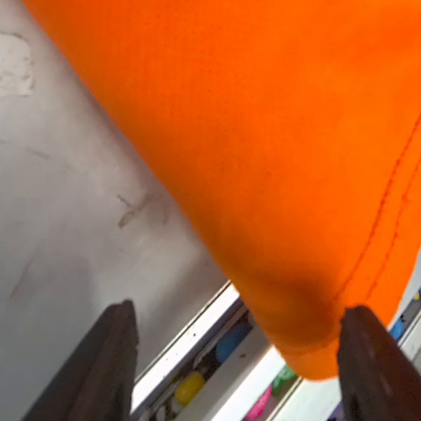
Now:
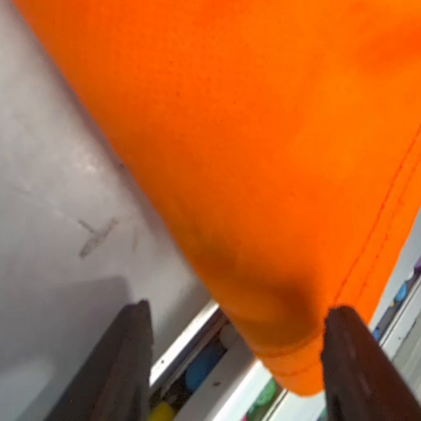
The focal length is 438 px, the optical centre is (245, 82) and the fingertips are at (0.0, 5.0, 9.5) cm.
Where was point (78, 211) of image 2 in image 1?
[117, 187]
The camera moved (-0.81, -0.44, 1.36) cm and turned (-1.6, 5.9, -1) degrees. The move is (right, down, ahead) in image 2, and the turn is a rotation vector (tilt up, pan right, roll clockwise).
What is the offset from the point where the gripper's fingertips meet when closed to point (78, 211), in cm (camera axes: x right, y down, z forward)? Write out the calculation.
Match in image 1: (117, 187)
Lens distortion: small
Corrected for the turn = (117, 187) rotated by (1.6, -5.9, 1) degrees = (66, 175)
Shift in y = 175 − 211 = -36 px
Pixels from centre = 175 − 82 = 93 px
Depth = (focal length × move down − pixels from centre × move ahead) / shift = (438 × (-0.44) − 93 × 1.36) / (-36) = (-192.72 − 126.48) / (-36) = -319.2 / (-36) = 8.9 cm
Right of the camera = (x − centre x) × depth / focal length = (78 − 245) × 8.9 / 438 = -3.4 cm
Down from the camera = (y − centre y) × depth / focal length = (211 − 82) × 8.9 / 438 = 2.6 cm
Offset = (right, down, depth) − fingertips = (-3.4, 2.6, 8.9) − (0.0, 5.0, 9.5) = (-3.4, -2.4, -0.6) cm
Between the fingers? no
